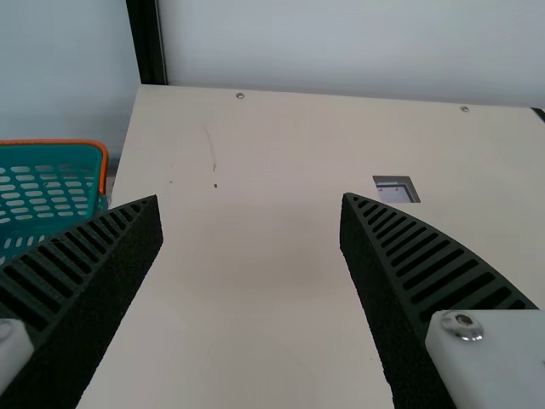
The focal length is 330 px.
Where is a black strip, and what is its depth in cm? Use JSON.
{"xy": [148, 51], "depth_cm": 51.5}
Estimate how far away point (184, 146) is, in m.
0.475
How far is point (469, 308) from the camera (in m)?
0.076
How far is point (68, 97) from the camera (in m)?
0.614
